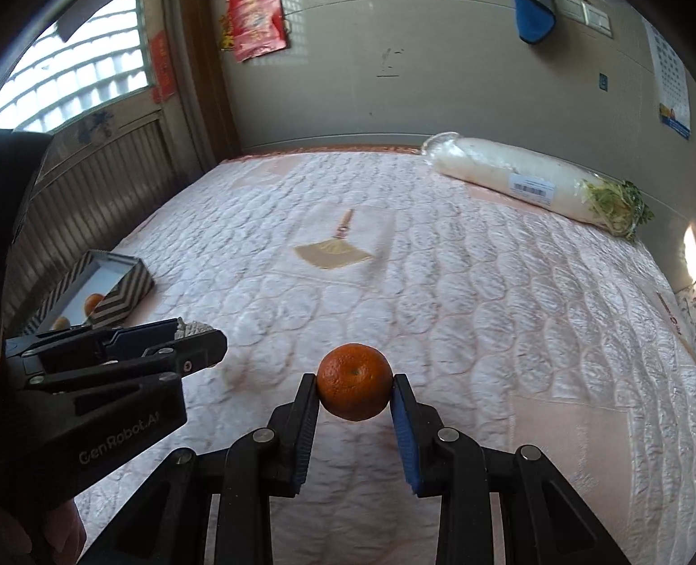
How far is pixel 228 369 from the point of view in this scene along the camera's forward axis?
167 millimetres

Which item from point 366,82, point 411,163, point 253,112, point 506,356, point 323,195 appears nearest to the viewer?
point 506,356

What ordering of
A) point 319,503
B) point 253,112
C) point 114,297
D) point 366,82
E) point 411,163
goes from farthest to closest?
point 253,112 → point 366,82 → point 411,163 → point 114,297 → point 319,503

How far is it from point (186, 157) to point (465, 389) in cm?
81.0

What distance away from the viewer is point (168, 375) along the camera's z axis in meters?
0.077

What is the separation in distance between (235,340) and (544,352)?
0.712ft

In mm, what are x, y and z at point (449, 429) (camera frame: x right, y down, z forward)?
(32, 45, 73)

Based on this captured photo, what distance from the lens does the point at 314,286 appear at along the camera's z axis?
22.0 centimetres

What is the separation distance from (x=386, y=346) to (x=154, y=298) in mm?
235

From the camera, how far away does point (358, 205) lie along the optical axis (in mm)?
318

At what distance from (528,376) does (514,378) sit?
1.1 centimetres

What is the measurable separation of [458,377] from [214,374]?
0.518 ft

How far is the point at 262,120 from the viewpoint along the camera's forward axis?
68.9 cm

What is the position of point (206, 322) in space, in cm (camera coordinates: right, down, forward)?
(-11.5, 3.0, 20.3)

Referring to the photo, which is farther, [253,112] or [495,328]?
[253,112]

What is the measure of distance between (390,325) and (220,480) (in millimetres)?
143

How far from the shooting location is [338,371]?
0.354ft

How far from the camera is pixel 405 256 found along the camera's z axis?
0.778 ft

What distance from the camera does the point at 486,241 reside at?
24.4 cm

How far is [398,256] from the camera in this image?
23.7 cm

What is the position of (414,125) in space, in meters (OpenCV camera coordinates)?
(0.165, -0.399, 0.605)

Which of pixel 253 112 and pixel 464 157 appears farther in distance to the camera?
pixel 253 112
